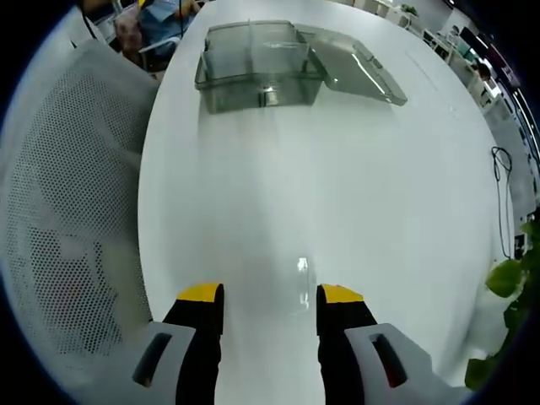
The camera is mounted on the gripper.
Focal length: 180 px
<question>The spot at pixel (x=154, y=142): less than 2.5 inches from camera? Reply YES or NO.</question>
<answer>NO</answer>
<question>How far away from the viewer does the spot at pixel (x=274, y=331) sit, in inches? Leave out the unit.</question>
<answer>4.7</answer>
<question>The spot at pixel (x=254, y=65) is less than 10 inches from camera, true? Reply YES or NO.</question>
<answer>YES</answer>
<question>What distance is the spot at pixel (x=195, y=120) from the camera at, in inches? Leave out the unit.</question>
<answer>6.2</answer>
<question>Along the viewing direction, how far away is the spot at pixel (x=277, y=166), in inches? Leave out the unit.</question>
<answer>5.8</answer>
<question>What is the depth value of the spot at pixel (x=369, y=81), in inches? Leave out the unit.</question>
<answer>5.9</answer>
